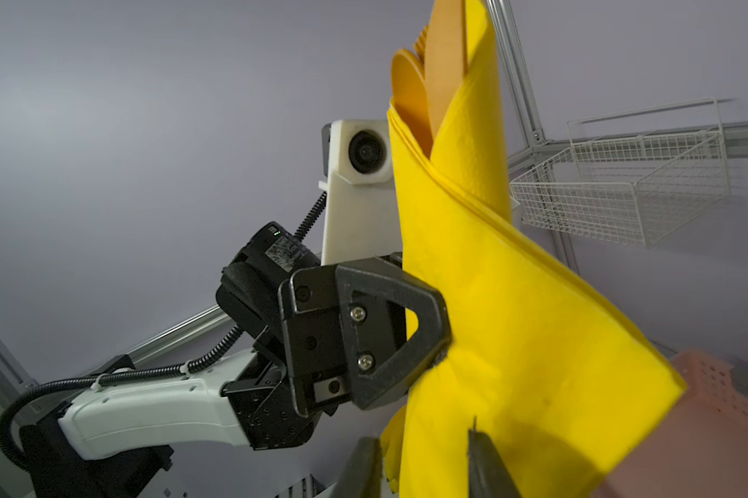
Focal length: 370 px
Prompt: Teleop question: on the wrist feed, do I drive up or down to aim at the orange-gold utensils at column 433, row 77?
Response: Up

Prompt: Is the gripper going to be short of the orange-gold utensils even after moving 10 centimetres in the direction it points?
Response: Nope

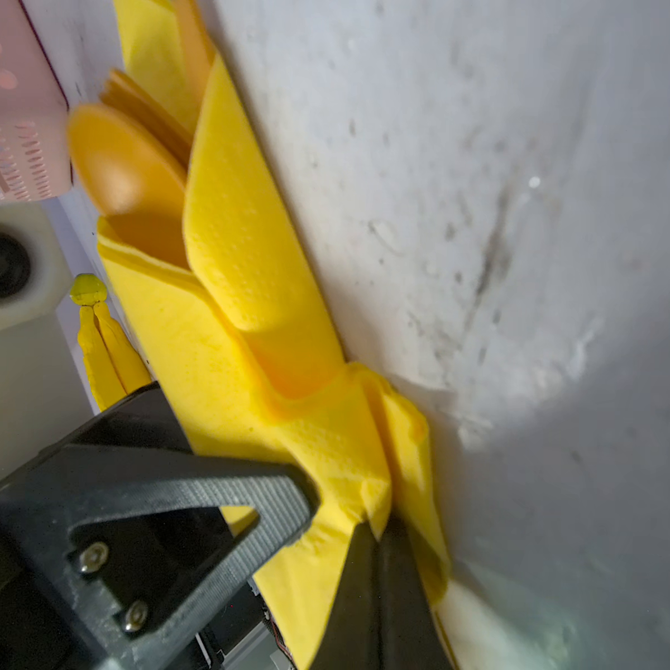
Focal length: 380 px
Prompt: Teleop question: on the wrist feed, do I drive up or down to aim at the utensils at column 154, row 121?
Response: Up

